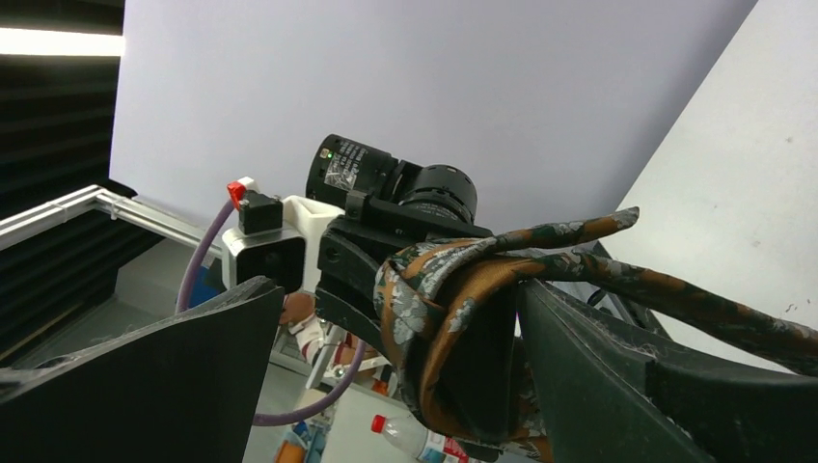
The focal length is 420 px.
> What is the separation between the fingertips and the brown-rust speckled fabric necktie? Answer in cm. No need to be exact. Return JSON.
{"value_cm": 3}
